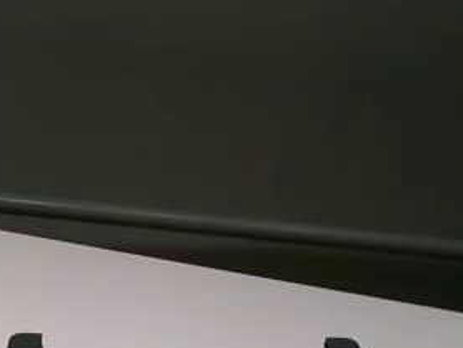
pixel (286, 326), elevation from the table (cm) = 0.0
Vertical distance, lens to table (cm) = 23.1
